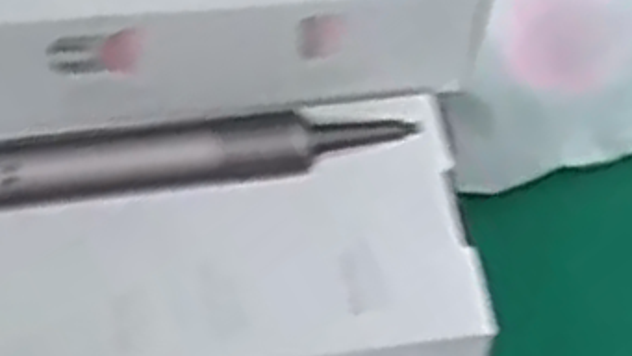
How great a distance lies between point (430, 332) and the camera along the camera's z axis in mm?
586

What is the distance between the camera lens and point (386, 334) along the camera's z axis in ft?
1.912

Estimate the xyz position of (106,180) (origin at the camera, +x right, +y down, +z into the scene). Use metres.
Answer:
(-0.101, 0.001, 0.612)

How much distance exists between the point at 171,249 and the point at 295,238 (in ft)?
0.193

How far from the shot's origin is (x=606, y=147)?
2.946ft

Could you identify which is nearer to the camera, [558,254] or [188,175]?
[188,175]

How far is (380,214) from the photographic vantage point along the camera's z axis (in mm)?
614

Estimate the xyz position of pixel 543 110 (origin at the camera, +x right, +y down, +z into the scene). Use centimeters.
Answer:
(15.2, -4.5, 85.8)

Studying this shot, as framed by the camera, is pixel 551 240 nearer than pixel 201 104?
No

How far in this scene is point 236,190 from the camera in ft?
2.003

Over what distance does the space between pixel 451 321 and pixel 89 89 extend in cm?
20.3

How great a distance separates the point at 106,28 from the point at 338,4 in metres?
0.108

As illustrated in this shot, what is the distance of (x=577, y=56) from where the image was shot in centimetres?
84.4

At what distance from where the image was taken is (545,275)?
88.4 centimetres

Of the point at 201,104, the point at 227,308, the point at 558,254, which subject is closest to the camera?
the point at 227,308

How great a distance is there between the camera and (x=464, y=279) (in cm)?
59.9

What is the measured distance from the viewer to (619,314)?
0.883m

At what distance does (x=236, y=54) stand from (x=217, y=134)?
0.147ft

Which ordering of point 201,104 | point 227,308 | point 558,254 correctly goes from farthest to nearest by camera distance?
point 558,254 → point 201,104 → point 227,308

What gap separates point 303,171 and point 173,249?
0.078m

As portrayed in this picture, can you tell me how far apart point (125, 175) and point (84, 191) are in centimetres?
2.2

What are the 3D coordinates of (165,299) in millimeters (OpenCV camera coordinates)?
(-68, 55, 578)

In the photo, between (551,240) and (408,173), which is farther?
(551,240)
